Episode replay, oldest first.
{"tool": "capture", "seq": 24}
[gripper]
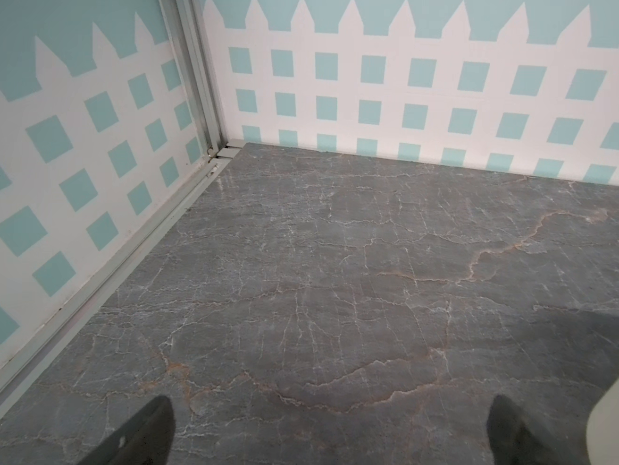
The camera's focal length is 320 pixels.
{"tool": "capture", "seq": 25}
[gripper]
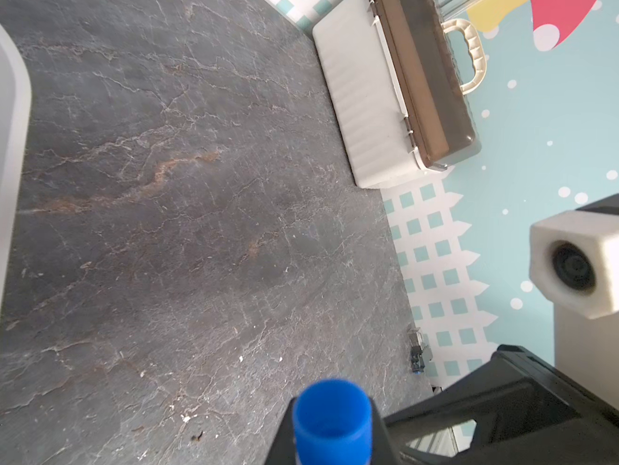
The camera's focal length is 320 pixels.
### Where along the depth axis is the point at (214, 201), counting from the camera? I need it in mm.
320 mm

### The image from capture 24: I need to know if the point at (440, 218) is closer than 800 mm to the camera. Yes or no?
Yes

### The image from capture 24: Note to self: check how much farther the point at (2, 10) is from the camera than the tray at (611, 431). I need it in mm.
103 mm

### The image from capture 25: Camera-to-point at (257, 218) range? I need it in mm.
362 mm

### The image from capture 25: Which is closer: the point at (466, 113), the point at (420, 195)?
The point at (466, 113)

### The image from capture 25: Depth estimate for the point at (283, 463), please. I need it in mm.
69 mm

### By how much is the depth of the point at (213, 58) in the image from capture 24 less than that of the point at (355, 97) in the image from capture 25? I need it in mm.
131 mm

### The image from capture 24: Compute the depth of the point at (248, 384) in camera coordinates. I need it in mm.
209 mm

